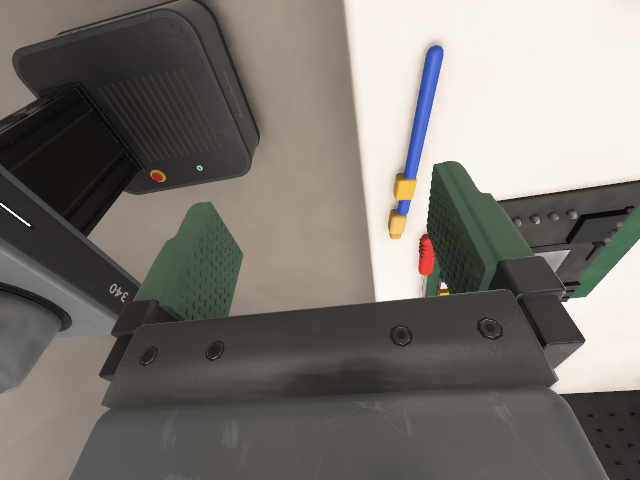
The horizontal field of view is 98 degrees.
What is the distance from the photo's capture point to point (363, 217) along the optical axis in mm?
1427

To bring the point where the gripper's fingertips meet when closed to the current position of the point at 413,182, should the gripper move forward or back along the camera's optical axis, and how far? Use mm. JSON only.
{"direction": "forward", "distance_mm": 248}

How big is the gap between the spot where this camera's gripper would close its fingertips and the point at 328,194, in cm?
120.7

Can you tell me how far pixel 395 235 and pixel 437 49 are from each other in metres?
0.256

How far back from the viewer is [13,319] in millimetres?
350

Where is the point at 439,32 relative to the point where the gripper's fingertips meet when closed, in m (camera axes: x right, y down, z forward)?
(0.116, -0.193, 0.145)

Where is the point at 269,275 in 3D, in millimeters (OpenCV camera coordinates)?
(-323, 227, 1792)

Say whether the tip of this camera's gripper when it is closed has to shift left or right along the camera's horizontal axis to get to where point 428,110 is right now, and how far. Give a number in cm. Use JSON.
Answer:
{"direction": "right", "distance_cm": 12.0}

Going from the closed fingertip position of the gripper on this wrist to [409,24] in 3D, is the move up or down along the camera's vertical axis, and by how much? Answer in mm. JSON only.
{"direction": "up", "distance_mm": 197}

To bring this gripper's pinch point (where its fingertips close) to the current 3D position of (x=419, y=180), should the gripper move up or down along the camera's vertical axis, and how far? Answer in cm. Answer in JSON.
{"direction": "up", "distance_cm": 7.4}

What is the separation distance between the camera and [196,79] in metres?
0.731

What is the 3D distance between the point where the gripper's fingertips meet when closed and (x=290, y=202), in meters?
1.244

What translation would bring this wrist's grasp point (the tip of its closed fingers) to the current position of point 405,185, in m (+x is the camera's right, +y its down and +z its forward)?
(0.115, -0.063, 0.251)

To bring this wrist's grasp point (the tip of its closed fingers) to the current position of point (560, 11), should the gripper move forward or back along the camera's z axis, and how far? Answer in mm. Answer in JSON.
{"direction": "forward", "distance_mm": 133}

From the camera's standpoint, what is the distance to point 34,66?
2.324 ft

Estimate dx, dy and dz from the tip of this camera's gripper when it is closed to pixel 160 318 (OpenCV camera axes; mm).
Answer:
(-53, 36, -41)

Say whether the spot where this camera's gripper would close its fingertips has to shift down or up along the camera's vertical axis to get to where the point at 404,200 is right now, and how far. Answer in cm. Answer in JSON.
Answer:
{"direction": "up", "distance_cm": 4.6}

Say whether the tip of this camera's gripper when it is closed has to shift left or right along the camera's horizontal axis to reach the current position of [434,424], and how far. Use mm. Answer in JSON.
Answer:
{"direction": "right", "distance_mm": 18}
